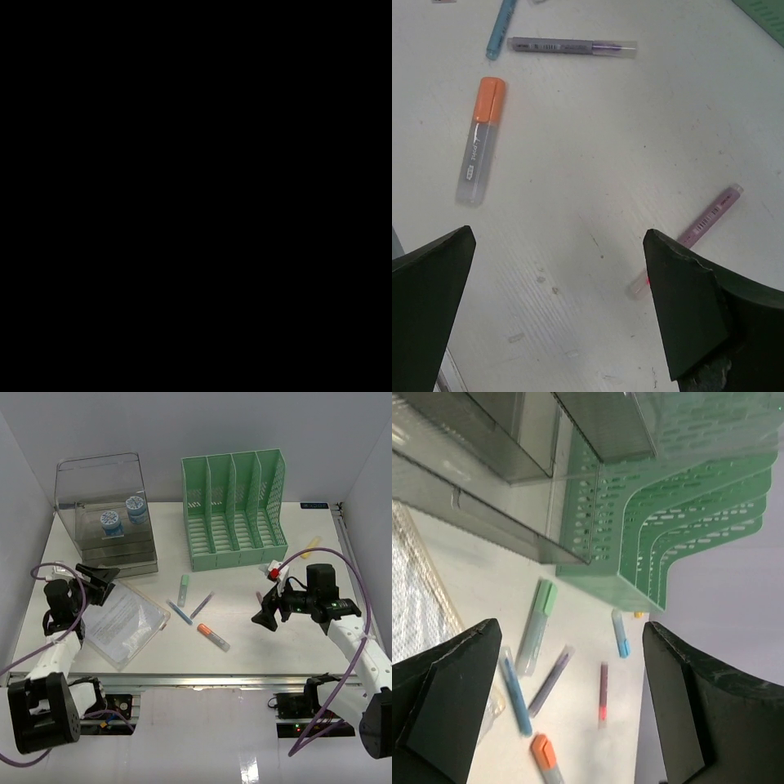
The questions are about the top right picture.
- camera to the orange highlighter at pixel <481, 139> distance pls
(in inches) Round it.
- The camera sees the orange highlighter at pixel <481, 139> at a depth of 11 in.
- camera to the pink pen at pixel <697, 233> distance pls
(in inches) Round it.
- The camera sees the pink pen at pixel <697, 233> at a depth of 10 in.
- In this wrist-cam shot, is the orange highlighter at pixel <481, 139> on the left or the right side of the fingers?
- The side of the gripper that the orange highlighter at pixel <481, 139> is on is the left.
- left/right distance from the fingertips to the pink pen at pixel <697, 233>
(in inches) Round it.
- To line the gripper up with the pink pen at pixel <697, 233>, it needs to move 4 in right.
